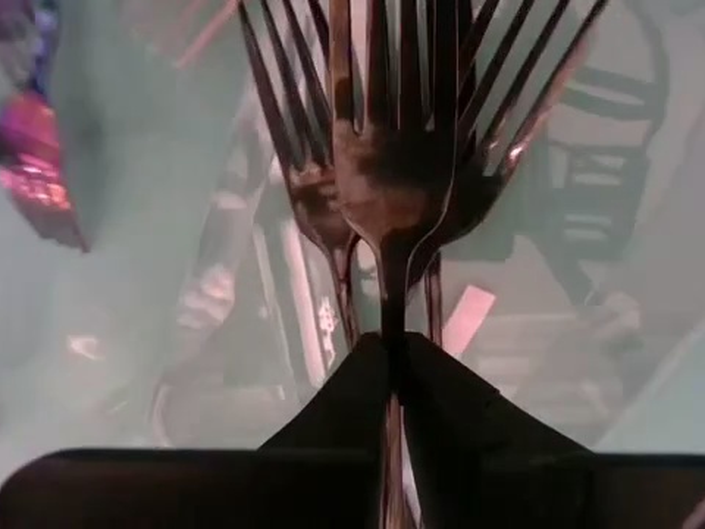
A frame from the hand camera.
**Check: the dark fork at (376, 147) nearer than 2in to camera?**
No

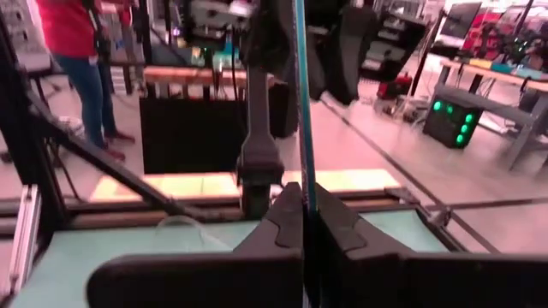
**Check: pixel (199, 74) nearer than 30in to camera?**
No

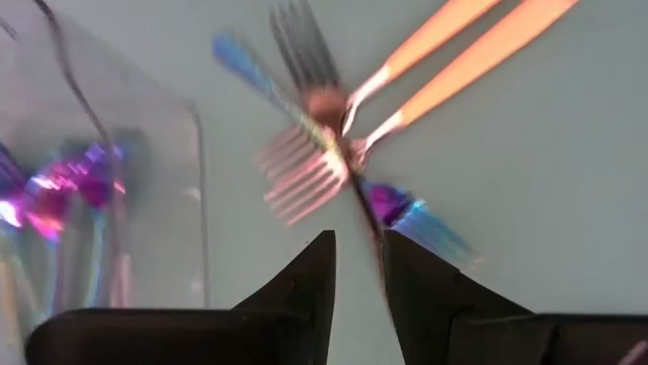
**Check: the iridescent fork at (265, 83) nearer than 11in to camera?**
Yes

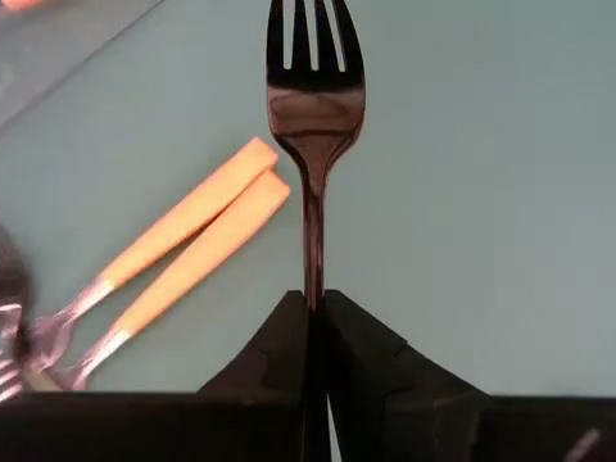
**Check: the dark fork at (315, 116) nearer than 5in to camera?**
Yes

